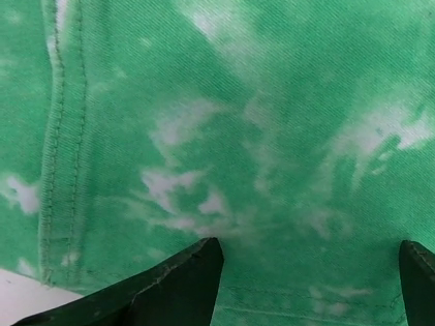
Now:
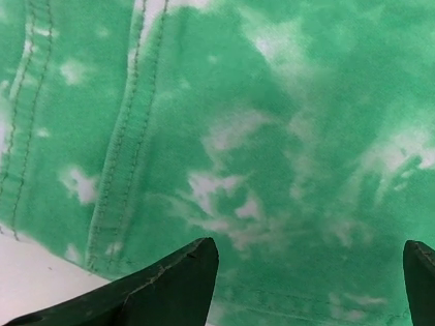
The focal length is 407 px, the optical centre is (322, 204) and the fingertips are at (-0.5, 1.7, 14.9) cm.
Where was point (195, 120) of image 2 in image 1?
[138, 113]
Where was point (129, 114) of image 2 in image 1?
[62, 111]
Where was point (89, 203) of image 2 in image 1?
[35, 213]
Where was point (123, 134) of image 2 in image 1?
[58, 134]
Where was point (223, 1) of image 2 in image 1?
out of view
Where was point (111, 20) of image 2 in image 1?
[20, 1]
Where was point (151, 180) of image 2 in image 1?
[99, 183]
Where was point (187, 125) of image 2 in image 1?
[130, 119]
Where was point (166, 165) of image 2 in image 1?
[114, 164]
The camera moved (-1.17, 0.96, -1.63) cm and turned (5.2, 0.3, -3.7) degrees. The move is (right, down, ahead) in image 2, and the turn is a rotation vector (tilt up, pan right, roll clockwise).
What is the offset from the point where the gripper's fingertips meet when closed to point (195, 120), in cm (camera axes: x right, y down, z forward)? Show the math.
Match in image 1: (138, 113)
Lens distortion: small
With the camera's turn undone = (138, 113) rotated by (-5.2, -0.3, 3.7) degrees = (144, 139)
Shift in x = 144 - 195 = -51 px
Pixels from centre = 144 - 322 = -178 px
Depth = (focal length * move right - pixels from centre * move ahead) / shift = (407 * (-1.17) - (-178) * (-1.63)) / (-51) = (-476.19 - 290.14) / (-51) = -766.33 / (-51) = 15.0 cm
Right of the camera = (x - centre x) * depth / focal length = (195 - 322) * 15.0 / 407 = -4.7 cm
Down from the camera = (y - centre y) * depth / focal length = (120 - 204) * 15.0 / 407 = -3.1 cm
From the fingertips = (right, down, depth) - fingertips = (-4.7, -3.1, 15.0) - (-0.5, 1.7, 14.9) = (-4.2, -4.8, 0.1) cm
If I closed now, would that point be between the fingertips? no
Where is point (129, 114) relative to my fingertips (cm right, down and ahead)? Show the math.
Match in image 1: (62, 111)
Lens distortion: small
With the camera's turn undone = (62, 111) rotated by (-5.2, -0.3, 3.7) degrees = (69, 133)
Shift in x = 69 - 129 = -60 px
Pixels from centre = 69 - 322 = -253 px
Depth = (focal length * move right - pixels from centre * move ahead) / shift = (407 * (-1.17) - (-253) * (-1.63)) / (-60) = (-476.19 - 412.39) / (-60) = -888.58 / (-60) = 14.8 cm
Right of the camera = (x - centre x) * depth / focal length = (129 - 322) * 14.8 / 407 = -7.0 cm
Down from the camera = (y - centre y) * depth / focal length = (114 - 204) * 14.8 / 407 = -3.3 cm
From the fingertips = (right, down, depth) - fingertips = (-7.0, -3.3, 14.8) - (-0.5, 1.7, 14.9) = (-6.5, -5.0, -0.1) cm
If I closed now, would that point be between the fingertips? no
